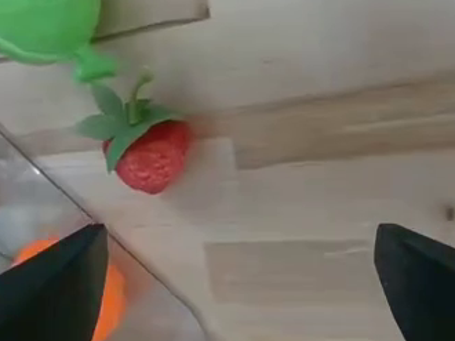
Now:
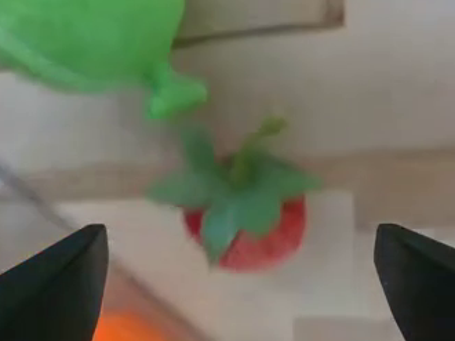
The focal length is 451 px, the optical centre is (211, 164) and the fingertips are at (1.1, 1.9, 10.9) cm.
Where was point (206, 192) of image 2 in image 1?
[112, 129]
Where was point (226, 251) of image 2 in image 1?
[118, 165]
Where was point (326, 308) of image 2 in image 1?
[225, 232]
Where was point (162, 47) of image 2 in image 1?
[83, 32]
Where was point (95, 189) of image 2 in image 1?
[63, 145]
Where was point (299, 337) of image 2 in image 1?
[210, 257]
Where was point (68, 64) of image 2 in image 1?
[19, 43]
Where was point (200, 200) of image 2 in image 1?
[110, 135]
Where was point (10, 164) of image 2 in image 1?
[9, 129]
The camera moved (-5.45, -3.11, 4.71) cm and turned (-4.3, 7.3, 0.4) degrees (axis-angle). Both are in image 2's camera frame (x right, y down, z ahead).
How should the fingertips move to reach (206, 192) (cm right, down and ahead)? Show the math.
Same point in image 1: (112, 129)
Lens distortion: small
Corrected for the turn = (112, 129) rotated by (4.3, -7.3, -0.4) degrees = (48, 94)
Shift in x = 48 − 206 = -158 px
Pixels from centre = 48 − 211 = -163 px
Depth = (focal length × move right − pixels from centre × move ahead) ÷ shift = (451 × (-5.45) − (-163) × 4.71) ÷ (-158) = (-2457.95 − (-767.73)) ÷ (-158) = -1690.22 ÷ (-158) = 10.7 cm
Right of the camera = (x − centre x) × depth ÷ focal length = (206 − 211) × 10.7 ÷ 451 = -0.1 cm
Down from the camera = (y − centre y) × depth ÷ focal length = (192 − 164) × 10.7 ÷ 451 = 0.7 cm
From the fingertips = (right, down, depth) − fingertips = (-0.1, 0.7, 10.7) − (1.1, 1.9, 10.9) = (-1.2, -1.2, -0.2) cm
Would the fingertips close on that exact spot? maybe
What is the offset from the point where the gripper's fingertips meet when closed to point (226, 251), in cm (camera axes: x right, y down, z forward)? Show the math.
Same point in image 1: (118, 165)
Lens distortion: small
Corrected for the turn = (118, 165) rotated by (4.3, -7.3, -0.4) degrees = (56, 131)
Shift in x = 56 − 226 = -170 px
Pixels from centre = 56 − 211 = -155 px
Depth = (focal length × move right − pixels from centre × move ahead) ÷ shift = (451 × (-5.45) − (-155) × 4.71) ÷ (-170) = (-2457.95 − (-730.05)) ÷ (-170) = -1727.9 ÷ (-170) = 10.2 cm
Right of the camera = (x − centre x) × depth ÷ focal length = (226 − 211) × 10.2 ÷ 451 = 0.3 cm
Down from the camera = (y − centre y) × depth ÷ focal length = (251 − 164) × 10.2 ÷ 451 = 2.0 cm
From the fingertips = (right, down, depth) − fingertips = (0.3, 2.0, 10.2) − (1.1, 1.9, 10.9) = (-0.8, 0.1, -0.7) cm
Would the fingertips close on that exact spot? yes
